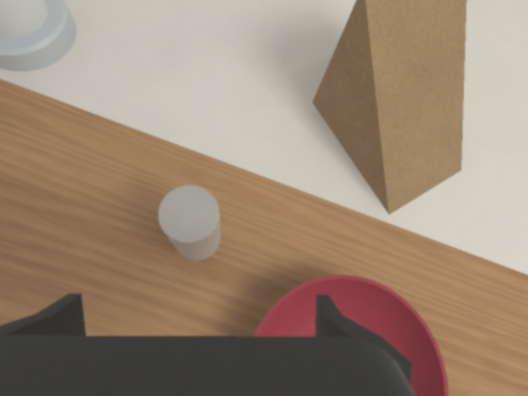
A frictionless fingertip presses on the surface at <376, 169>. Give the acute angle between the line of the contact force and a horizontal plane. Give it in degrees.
Around 0°.
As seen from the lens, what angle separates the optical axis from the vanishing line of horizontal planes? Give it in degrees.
Around 70°.
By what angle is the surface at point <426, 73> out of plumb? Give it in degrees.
Around 46°.
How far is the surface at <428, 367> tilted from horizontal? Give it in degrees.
Around 63°.
